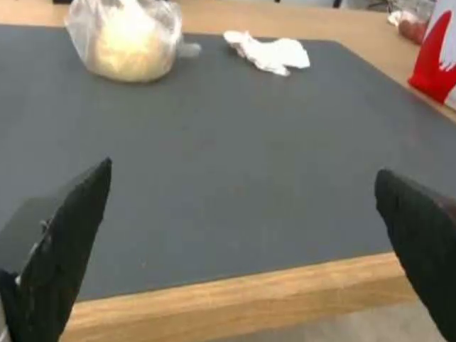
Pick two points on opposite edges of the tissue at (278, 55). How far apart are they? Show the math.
True size ≈ 10.3 cm
Opposite edges: (232, 48), (309, 61)
Size in pixels = √((309 − 232)² + (61 − 48)²) = 78 px
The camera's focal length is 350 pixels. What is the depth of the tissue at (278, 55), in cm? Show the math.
Depth = focal length × true size ÷ size in pixels = 350 × 10.3 ÷ 78 = 46.2 cm
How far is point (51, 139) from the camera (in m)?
0.28
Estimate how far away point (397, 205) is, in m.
0.11
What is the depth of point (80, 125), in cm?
30.1
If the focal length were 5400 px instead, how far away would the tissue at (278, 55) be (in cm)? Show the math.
Depth = focal length × true size ÷ size in pixels = 5400 × 10.3 ÷ 78 = 713.1 cm
